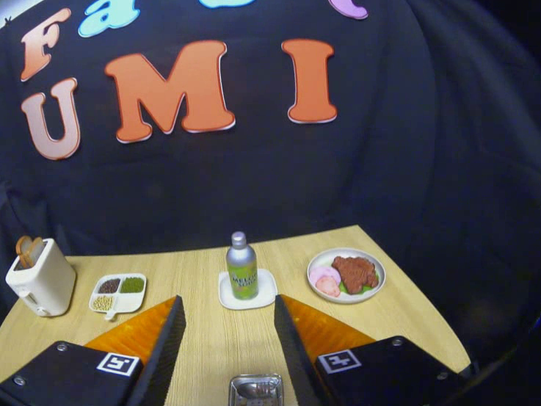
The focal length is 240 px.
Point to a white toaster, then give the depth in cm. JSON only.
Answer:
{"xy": [41, 277], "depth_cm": 35.6}

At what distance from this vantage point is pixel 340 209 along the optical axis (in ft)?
3.104

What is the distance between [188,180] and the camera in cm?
78.1

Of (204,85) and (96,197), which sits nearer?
(204,85)

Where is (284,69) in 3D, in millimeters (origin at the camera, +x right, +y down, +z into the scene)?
(63, -481, 654)

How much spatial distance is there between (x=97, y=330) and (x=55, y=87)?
950mm

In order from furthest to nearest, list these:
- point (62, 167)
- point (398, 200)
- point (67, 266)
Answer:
point (398, 200), point (62, 167), point (67, 266)

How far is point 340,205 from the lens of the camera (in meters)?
0.939

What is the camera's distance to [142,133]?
0.674 m

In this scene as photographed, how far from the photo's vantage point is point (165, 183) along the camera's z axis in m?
0.774

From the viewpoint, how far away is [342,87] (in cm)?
70.7

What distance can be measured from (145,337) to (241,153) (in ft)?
2.393

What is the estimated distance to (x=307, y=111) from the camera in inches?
28.90

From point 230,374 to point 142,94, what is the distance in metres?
0.887

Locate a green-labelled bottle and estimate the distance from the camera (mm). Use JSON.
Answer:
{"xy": [241, 266], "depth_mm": 484}

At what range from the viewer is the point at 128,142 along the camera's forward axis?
680 millimetres

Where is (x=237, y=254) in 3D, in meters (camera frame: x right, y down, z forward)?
(-0.066, 0.121, 0.481)

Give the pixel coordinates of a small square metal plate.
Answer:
(264, 382)

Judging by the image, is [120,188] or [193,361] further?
[120,188]

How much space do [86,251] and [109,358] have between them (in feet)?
3.836
